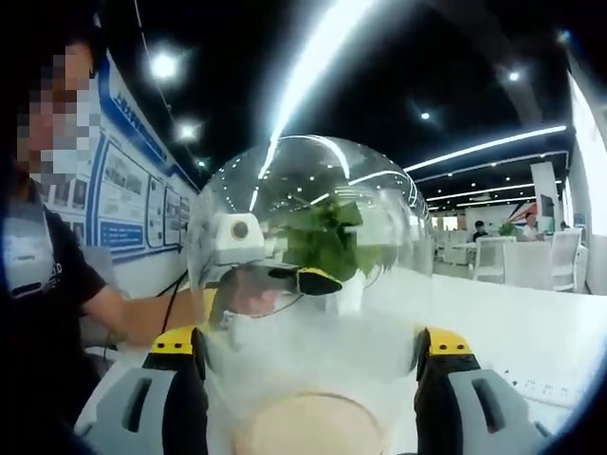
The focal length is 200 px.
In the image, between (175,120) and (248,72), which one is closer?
(248,72)

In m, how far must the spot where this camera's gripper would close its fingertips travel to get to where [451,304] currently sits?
0.584

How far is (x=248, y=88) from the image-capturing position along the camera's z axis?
2.020m

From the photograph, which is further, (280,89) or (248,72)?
(280,89)

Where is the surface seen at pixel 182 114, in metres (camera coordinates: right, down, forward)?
(-2.027, -1.883, 2.256)

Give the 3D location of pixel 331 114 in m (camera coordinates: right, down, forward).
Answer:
(0.301, -1.802, 2.635)

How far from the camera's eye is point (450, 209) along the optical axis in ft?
16.704

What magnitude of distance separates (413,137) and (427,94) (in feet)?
3.647

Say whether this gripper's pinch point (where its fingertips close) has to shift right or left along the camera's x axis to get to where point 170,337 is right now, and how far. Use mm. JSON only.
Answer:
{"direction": "left", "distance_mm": 79}

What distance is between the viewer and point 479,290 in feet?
1.828

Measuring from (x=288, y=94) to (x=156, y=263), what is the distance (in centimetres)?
309.4

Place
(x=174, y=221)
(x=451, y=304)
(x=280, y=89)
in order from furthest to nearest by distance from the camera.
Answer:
(x=174, y=221)
(x=280, y=89)
(x=451, y=304)

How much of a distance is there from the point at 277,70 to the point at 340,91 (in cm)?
86.3

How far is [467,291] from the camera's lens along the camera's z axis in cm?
57.7

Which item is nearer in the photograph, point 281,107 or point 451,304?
point 451,304

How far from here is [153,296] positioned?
2.091 m

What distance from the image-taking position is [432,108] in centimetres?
207.7

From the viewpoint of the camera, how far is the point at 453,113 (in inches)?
78.68

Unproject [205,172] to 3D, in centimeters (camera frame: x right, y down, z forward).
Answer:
(-266.7, -155.3, 438.1)

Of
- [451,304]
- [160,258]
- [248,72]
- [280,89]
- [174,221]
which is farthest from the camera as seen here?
[174,221]

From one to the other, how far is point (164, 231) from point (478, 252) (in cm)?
440.1

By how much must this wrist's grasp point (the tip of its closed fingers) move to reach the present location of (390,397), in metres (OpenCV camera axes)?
(0.096, 0.168, 0.062)

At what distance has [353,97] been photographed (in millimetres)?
2217

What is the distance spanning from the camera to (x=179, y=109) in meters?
2.135

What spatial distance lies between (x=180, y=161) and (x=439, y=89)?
15.532 ft

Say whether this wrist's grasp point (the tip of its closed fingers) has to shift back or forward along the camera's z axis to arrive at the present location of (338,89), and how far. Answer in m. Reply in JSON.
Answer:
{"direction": "forward", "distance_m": 1.969}

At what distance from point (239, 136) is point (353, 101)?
201.9 centimetres
